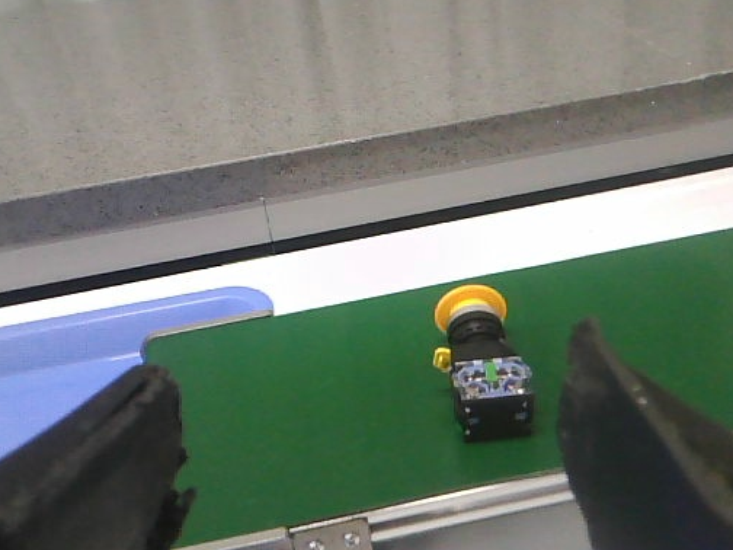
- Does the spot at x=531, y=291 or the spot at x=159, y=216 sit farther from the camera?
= spot at x=159, y=216
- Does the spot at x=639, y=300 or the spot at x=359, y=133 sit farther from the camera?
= spot at x=359, y=133
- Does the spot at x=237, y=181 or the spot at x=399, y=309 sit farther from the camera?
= spot at x=237, y=181
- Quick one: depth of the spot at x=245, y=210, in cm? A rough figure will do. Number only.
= 60
